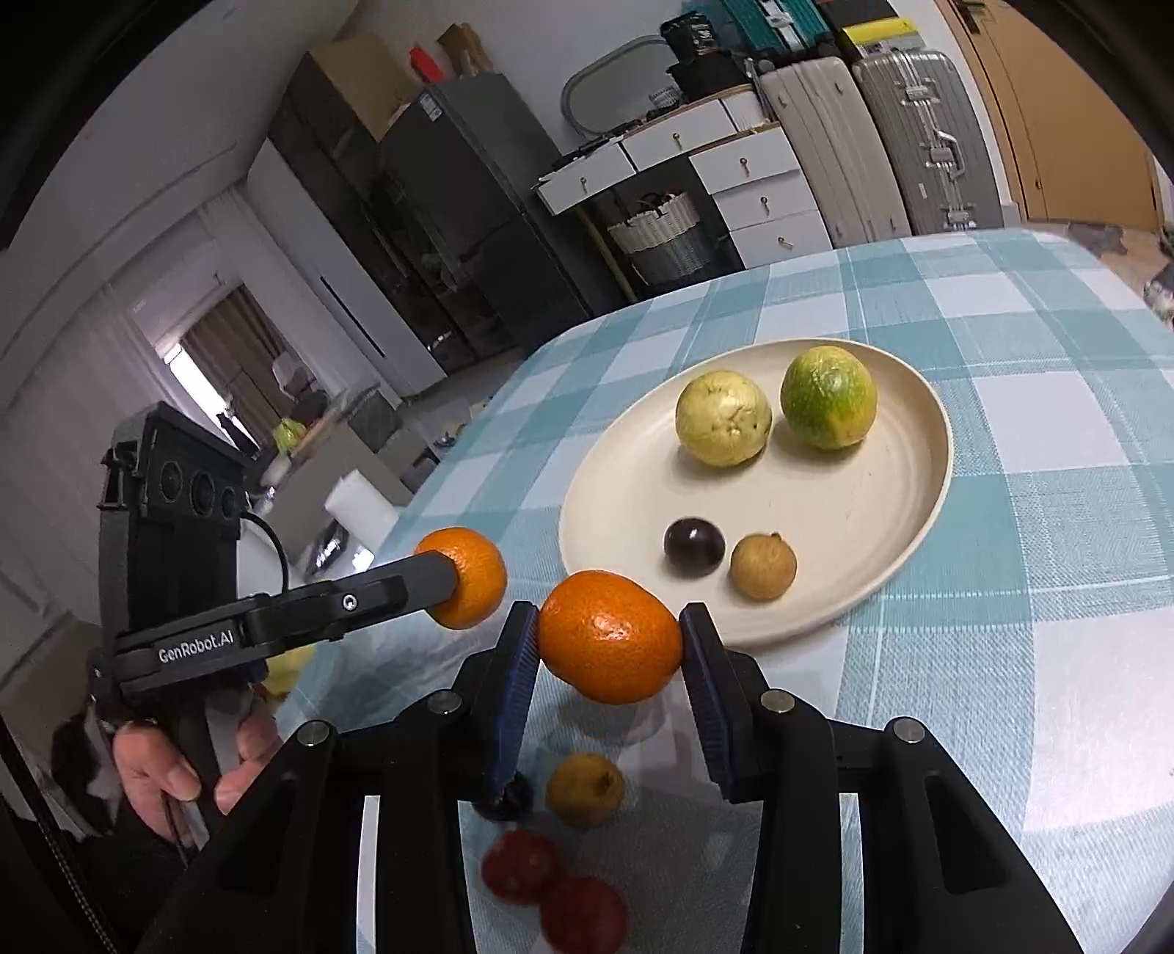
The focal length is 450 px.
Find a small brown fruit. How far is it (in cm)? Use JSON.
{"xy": [763, 567], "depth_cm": 16.0}
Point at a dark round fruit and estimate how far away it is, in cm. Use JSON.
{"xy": [694, 547], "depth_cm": 18.9}
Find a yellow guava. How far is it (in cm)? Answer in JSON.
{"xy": [723, 418], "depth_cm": 20.7}
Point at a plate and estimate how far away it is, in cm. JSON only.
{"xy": [932, 470], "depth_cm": 15.4}
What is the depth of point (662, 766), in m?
0.149
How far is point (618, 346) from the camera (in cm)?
45.8
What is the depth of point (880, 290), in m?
0.290
